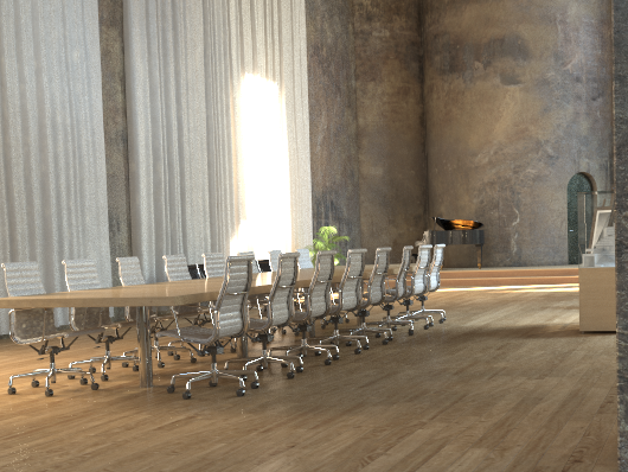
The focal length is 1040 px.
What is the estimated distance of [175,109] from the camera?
1787cm

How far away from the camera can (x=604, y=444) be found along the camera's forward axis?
5.32 m

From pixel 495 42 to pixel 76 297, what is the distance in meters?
20.1

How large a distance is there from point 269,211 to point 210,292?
1373cm

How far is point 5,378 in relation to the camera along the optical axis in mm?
9101

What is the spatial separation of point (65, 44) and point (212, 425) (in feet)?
31.9

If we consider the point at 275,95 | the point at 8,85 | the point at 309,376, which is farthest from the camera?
the point at 275,95

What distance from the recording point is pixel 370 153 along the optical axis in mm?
27581

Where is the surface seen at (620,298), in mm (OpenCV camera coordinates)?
(1377, 281, 4660)

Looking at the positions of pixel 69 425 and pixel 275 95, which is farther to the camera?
pixel 275 95

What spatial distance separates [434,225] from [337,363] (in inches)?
735

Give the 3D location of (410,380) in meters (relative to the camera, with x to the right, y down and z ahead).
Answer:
(0.75, 1.13, 8.07)

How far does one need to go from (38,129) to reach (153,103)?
324 centimetres

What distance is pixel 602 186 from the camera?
2626 cm

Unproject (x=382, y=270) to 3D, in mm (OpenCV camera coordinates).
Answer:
(733, 381, 11197)

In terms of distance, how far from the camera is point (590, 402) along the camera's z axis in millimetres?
6663

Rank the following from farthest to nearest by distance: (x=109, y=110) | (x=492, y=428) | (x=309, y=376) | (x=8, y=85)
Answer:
(x=109, y=110)
(x=8, y=85)
(x=309, y=376)
(x=492, y=428)

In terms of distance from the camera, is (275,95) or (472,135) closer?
(275,95)

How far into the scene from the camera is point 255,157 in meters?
20.8

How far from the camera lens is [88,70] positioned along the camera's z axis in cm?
1534

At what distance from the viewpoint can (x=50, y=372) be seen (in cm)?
807

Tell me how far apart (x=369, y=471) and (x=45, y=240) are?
33.1 ft

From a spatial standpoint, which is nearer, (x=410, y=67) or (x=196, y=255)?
(x=196, y=255)
